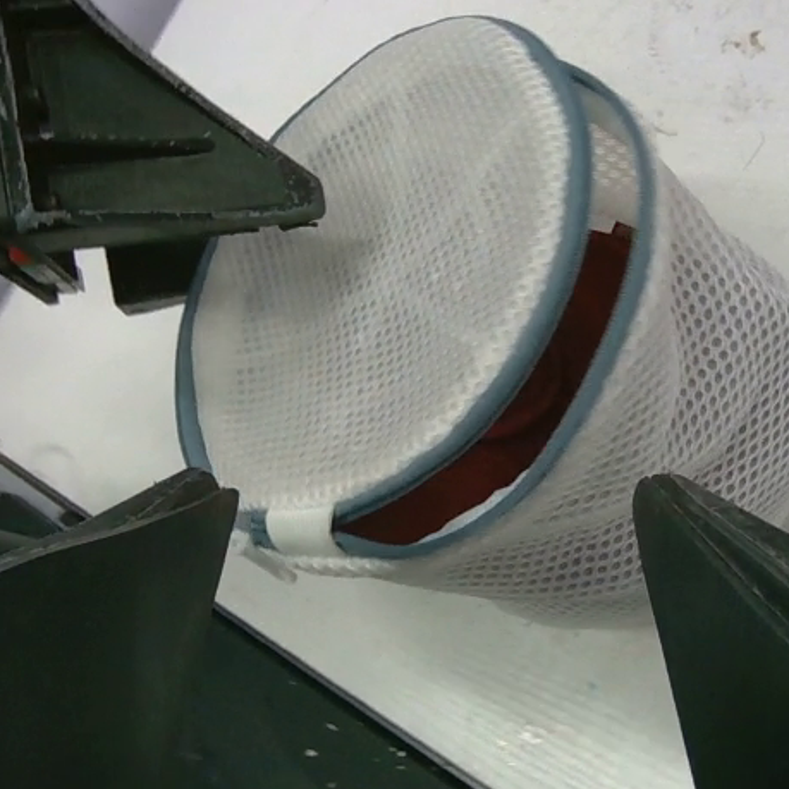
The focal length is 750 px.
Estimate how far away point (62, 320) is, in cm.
55.3
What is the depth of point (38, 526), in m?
0.467
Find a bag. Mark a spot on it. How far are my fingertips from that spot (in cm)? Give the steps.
Where the fingertips would meet: at (429, 485), depth ≈ 14.9 cm
Bag: at (502, 344), depth ≈ 18.1 cm
Forward = object depth - fingertip depth = 18.1 - 14.9 = 3.2 cm
Right of the fingertips ≈ 1.7 cm
Down from the fingertips ≈ -3.0 cm
Distance = sqrt(forward^2 + right^2 + down^2) = sqrt(3.2^2 + 1.7^2 + (-3.0)^2) = 4.7 cm
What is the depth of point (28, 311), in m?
0.586
